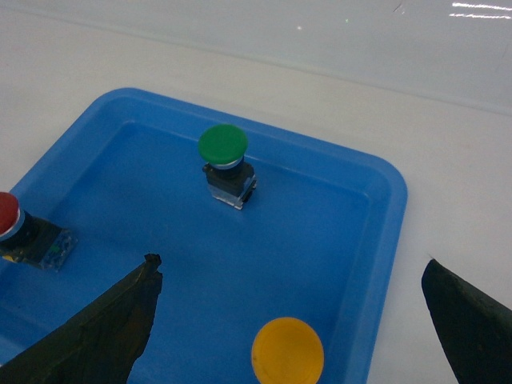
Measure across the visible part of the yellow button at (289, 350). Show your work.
Real size: about 3.8 cm
Edges: (252, 350), (323, 350)
Size in the image = 323 - 252 = 71 px
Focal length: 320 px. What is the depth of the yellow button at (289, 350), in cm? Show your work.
Depth = focal length * real size / size in the image = 320 * 3.8 / 71 = 17.1 cm
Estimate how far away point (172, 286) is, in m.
0.268
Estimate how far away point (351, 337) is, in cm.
21.9
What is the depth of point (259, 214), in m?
0.298
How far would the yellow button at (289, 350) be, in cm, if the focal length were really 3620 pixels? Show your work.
Depth = focal length * real size / size in the image = 3620 * 3.8 / 71 = 193.7 cm
